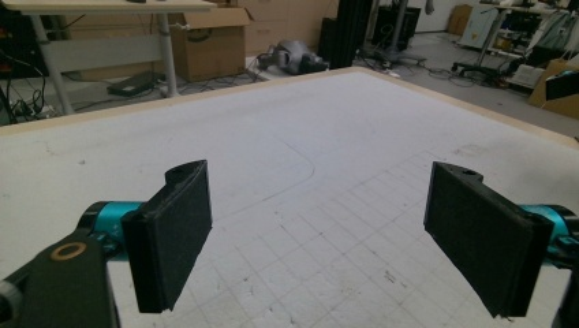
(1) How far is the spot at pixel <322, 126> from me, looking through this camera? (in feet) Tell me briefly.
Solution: I'd estimate 1.3 feet.
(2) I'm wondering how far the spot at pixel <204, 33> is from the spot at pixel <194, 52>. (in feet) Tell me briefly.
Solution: Around 0.5 feet, point to point.
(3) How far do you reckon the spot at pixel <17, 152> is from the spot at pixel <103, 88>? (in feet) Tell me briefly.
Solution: About 7.1 feet, straight-line.
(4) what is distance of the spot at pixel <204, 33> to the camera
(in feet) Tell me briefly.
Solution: The depth is 7.1 feet.
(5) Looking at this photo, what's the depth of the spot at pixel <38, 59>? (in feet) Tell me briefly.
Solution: Maybe 6.4 feet.
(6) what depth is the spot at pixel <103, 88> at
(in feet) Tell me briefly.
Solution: Depth: 6.8 feet.
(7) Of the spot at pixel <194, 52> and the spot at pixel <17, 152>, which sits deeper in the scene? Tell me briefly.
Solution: I think the spot at pixel <194, 52>.
